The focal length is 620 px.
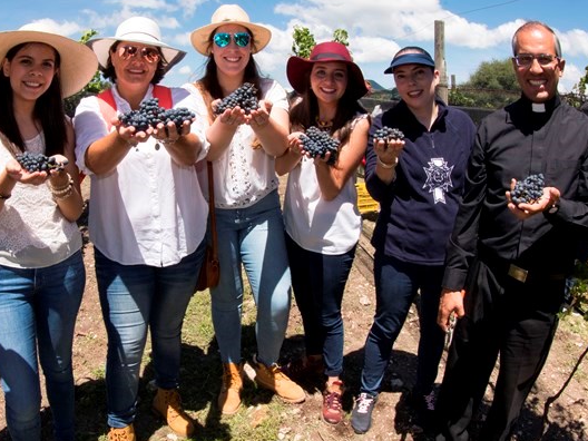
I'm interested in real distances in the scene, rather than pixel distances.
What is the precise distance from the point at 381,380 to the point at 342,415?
0.33 metres

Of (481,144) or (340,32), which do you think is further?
(340,32)

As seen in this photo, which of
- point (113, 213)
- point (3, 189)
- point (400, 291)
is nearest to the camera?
point (3, 189)

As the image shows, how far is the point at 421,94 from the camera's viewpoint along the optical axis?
307 cm

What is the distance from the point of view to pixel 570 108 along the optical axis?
2740mm

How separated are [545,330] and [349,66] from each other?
1.50 m

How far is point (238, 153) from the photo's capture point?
3.11 m

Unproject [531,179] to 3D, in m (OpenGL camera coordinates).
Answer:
(0.87, 0.15, -2.46)

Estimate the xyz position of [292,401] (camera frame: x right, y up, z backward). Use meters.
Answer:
(-0.02, -1.11, -3.85)

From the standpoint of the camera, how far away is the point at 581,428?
3.94m

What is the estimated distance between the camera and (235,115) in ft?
8.60

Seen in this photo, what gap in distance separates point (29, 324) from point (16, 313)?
0.30 ft

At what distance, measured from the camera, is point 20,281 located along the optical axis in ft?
8.25

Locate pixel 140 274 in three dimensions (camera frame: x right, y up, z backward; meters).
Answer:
(-0.74, -0.26, -2.91)

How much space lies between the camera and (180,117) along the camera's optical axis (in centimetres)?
239

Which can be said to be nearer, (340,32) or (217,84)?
(217,84)

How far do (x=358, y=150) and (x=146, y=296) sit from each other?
126 centimetres

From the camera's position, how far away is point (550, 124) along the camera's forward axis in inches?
106

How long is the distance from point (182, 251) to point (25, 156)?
3.01 ft

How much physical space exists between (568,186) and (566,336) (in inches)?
116

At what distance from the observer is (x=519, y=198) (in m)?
2.44

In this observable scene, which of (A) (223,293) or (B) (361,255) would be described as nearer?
(A) (223,293)

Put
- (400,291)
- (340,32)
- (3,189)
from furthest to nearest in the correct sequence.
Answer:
(340,32) > (400,291) > (3,189)
